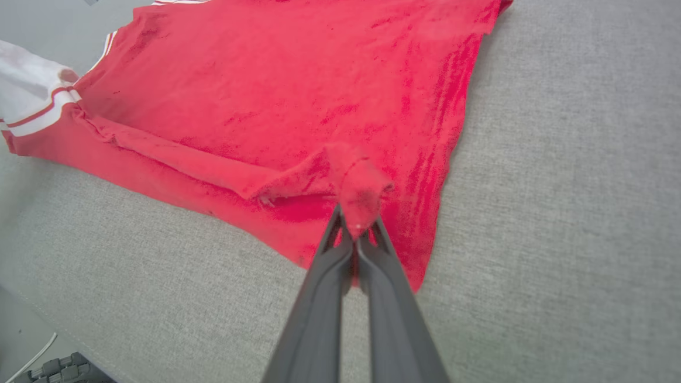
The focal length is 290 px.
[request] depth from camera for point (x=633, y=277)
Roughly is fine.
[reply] ~0.12 m
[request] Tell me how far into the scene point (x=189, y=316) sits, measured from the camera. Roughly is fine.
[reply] ~0.18 m
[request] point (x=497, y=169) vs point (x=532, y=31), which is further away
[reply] Point (x=532, y=31)
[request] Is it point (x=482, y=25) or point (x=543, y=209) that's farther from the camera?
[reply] Point (x=482, y=25)
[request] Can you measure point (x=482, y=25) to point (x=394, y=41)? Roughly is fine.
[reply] ~0.06 m
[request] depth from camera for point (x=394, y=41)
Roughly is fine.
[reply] ~0.23 m
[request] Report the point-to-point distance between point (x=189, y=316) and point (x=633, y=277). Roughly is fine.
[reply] ~0.25 m
